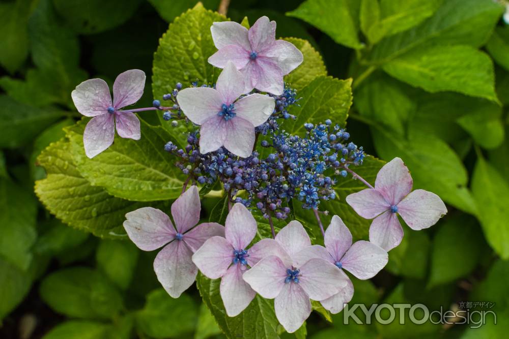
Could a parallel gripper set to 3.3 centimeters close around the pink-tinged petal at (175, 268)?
yes
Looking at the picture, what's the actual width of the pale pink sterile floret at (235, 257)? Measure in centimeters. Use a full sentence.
The pale pink sterile floret at (235, 257) has a width of 4.3 centimeters.
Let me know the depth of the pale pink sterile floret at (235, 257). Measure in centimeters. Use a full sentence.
Relative to the camera, the pale pink sterile floret at (235, 257) sits at a depth of 27.3 centimeters.
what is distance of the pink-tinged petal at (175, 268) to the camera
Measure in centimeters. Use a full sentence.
From where the picture was taken, the pink-tinged petal at (175, 268) is about 28.1 centimeters away.
